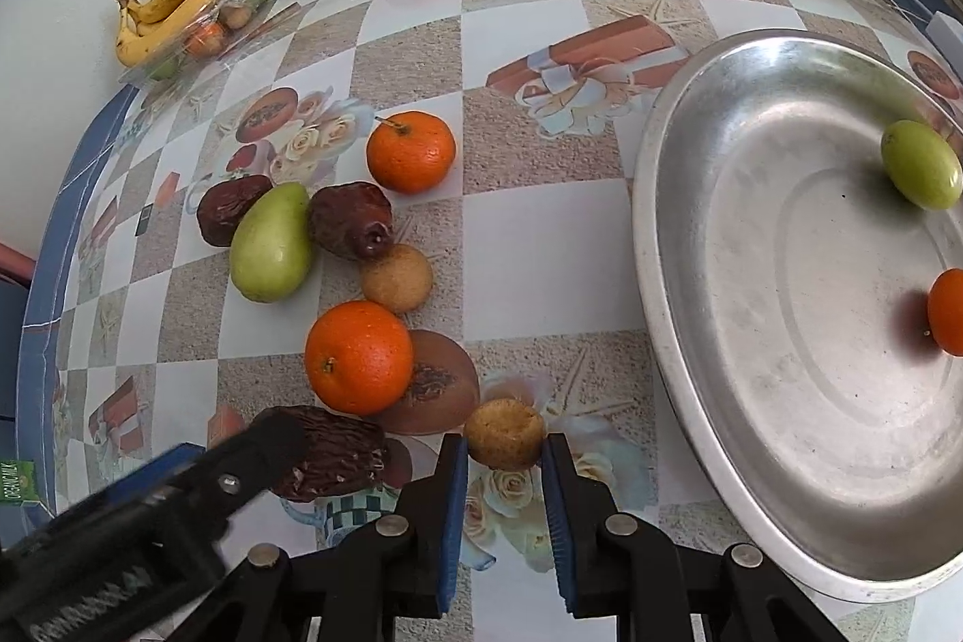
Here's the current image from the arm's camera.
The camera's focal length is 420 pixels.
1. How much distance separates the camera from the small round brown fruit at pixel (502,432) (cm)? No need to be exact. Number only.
12
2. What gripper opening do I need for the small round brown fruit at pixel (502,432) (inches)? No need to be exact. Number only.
1
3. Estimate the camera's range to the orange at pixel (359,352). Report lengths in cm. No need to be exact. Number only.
13
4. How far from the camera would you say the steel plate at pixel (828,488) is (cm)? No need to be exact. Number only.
11
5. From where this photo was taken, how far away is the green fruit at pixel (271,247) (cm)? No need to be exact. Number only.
14
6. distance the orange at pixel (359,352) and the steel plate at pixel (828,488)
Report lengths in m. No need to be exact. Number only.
0.17
